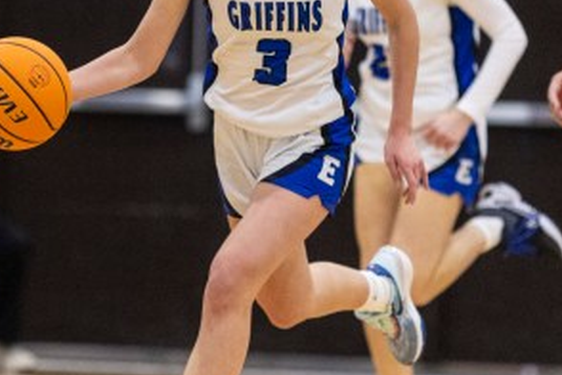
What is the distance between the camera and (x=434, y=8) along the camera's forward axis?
1189 centimetres

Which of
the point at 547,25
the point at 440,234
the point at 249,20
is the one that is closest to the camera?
the point at 249,20

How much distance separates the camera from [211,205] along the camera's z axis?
62.0ft

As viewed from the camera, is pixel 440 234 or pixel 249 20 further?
pixel 440 234

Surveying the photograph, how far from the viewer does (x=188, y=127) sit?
1890 centimetres

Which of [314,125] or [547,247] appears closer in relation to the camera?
[314,125]

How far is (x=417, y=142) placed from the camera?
1162 cm

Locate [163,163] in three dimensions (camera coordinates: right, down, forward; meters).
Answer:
(-0.52, -0.10, 18.98)

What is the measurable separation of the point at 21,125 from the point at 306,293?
0.93 metres

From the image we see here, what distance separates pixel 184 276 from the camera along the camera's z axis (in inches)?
744

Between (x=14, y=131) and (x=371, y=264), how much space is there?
70.4 inches

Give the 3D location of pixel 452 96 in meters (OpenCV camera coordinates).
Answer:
(0.47, -0.25, 11.81)

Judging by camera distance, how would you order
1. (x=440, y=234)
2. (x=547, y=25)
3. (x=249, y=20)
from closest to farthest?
(x=249, y=20), (x=440, y=234), (x=547, y=25)

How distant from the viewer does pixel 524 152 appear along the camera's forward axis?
18.5 metres

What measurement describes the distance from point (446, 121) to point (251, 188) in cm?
207

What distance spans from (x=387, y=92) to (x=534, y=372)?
22.4 feet

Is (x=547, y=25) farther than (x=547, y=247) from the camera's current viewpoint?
Yes

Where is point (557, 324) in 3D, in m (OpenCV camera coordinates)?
(1.19, 0.59, 18.55)

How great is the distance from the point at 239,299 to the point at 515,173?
9.84m

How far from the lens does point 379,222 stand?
11719mm

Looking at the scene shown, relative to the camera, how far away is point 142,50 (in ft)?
29.7

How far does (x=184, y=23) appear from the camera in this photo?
61.6 feet

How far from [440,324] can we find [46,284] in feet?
5.87
